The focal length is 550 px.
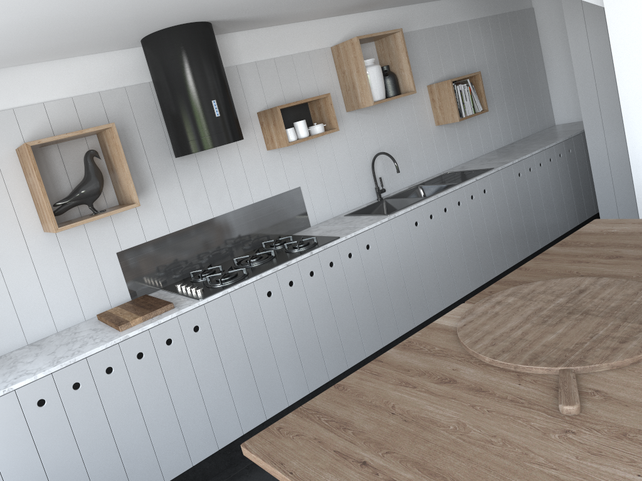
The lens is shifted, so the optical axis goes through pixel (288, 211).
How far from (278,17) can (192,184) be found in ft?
3.91

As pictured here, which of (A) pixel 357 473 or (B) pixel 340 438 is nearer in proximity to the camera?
(A) pixel 357 473

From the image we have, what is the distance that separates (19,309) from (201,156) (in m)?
1.33

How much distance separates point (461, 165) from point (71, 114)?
10.6 feet

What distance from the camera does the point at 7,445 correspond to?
7.60 ft

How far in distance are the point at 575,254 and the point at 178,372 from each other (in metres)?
1.86

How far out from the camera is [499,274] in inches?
166

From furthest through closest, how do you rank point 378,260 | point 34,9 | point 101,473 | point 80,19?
point 378,260 > point 101,473 > point 80,19 > point 34,9

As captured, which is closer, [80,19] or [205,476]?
[80,19]

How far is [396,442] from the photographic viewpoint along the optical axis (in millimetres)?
1265

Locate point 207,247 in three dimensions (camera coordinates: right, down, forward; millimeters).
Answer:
(-511, 227, 3465)

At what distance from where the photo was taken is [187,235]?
339 centimetres

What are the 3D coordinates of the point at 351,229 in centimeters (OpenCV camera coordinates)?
(39, 12, 350)

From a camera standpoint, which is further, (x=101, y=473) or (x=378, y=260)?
(x=378, y=260)

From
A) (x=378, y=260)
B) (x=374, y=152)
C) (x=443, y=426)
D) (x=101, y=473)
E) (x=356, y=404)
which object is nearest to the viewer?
(x=443, y=426)

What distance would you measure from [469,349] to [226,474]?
1811 millimetres

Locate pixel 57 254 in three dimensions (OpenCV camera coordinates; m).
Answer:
(-1.24, 0.24, 2.98)

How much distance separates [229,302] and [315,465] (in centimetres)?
169

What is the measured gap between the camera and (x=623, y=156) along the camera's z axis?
442cm

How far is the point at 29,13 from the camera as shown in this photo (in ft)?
6.83

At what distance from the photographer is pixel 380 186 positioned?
4.30 m

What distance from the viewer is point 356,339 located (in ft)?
11.1

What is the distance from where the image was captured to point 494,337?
5.20 feet
